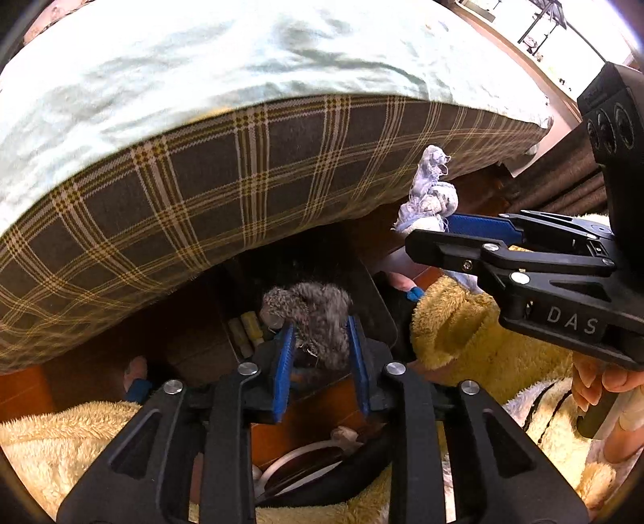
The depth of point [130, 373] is 31 centimeters.
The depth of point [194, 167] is 8 centimeters.
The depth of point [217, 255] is 15 centimeters.
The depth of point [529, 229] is 11 centimeters.
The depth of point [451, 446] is 5 centimeters.
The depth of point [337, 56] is 8 centimeters.
